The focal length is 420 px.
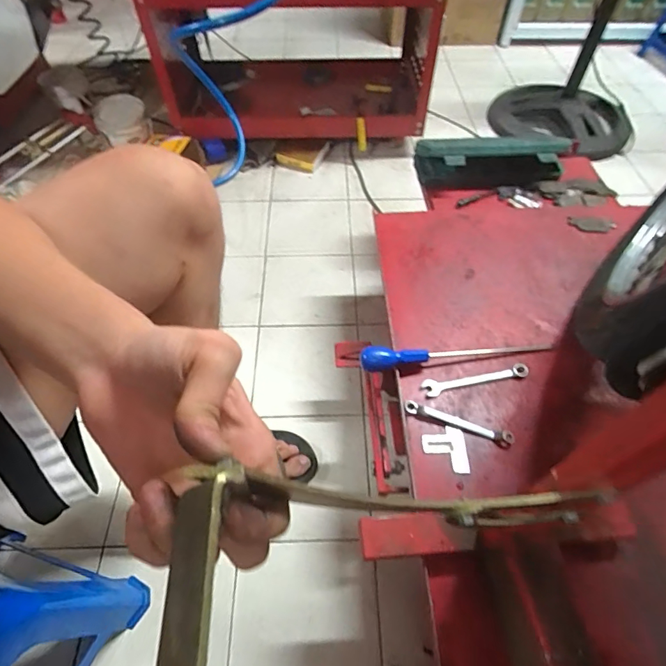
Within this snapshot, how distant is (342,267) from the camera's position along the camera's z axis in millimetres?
957

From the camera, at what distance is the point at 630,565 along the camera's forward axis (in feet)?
1.480

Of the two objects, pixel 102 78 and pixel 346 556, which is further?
pixel 102 78

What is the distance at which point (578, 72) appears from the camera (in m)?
1.093

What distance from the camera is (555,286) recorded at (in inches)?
26.19

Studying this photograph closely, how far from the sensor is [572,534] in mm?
429

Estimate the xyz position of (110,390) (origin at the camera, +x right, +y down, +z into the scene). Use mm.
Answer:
(-112, 29, 213)

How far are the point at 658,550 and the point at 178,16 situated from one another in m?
1.312

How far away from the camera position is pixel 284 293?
91.3 cm

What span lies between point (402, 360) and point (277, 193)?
71.1 centimetres

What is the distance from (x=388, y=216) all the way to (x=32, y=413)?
63.0 centimetres

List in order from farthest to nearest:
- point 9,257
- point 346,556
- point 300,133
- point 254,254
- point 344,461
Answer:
point 300,133, point 254,254, point 344,461, point 346,556, point 9,257

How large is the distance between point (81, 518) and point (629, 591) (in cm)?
72.9

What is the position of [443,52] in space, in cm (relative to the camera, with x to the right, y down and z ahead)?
(38.5, -97.2, 146.8)

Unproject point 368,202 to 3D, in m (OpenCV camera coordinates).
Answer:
(0.089, -0.328, 1.066)

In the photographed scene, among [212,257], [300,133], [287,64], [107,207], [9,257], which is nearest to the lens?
[9,257]

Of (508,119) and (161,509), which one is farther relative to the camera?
(508,119)

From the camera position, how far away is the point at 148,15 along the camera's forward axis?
0.866m

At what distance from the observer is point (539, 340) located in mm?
605

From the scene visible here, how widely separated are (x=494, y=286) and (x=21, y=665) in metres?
0.838

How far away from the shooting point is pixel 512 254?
710 mm

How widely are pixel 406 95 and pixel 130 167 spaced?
3.377 ft

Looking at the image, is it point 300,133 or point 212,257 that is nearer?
point 212,257
